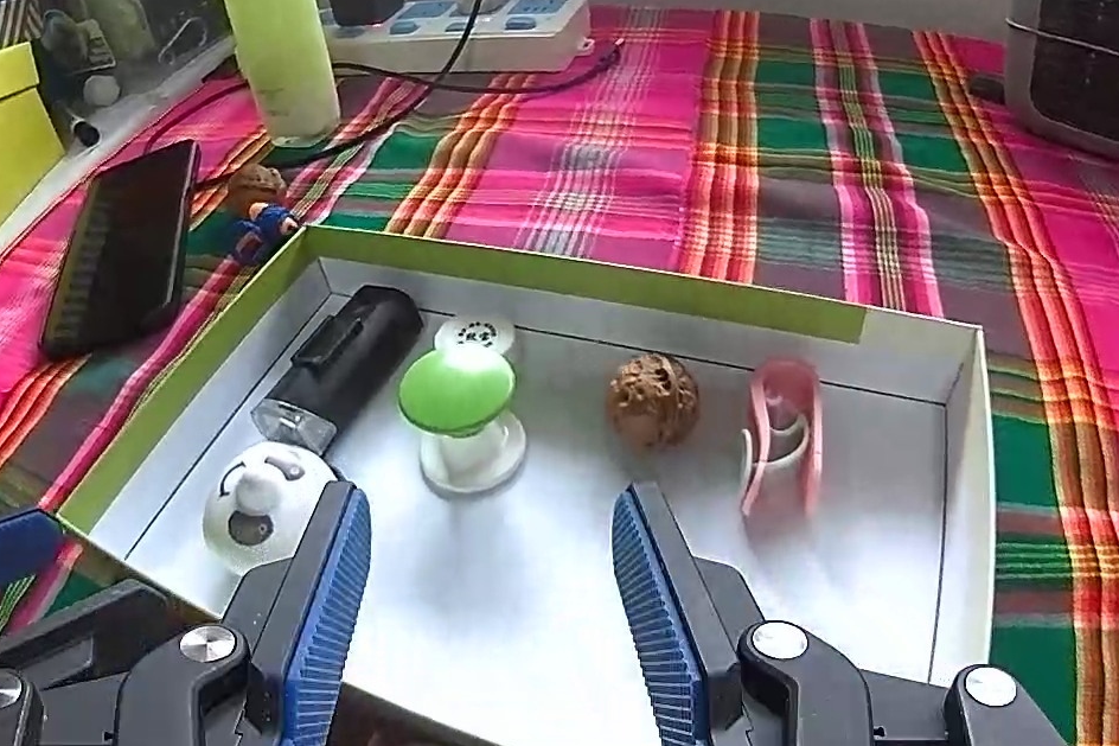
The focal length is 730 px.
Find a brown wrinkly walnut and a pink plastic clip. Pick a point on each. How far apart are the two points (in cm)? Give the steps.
Brown wrinkly walnut: pixel (653, 397), depth ≈ 20.1 cm
Pink plastic clip: pixel (784, 439), depth ≈ 19.4 cm
Difference in the image plane ≈ 3.9 cm
Depth difference = 20.1 − 19.4 = 0.7 cm
Total distance = √(difference in the image plane² + depth difference²) = √(3.9² + 0.7²) = 4.0 cm
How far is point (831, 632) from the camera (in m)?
0.161
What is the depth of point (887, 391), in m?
0.209
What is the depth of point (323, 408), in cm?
22.7
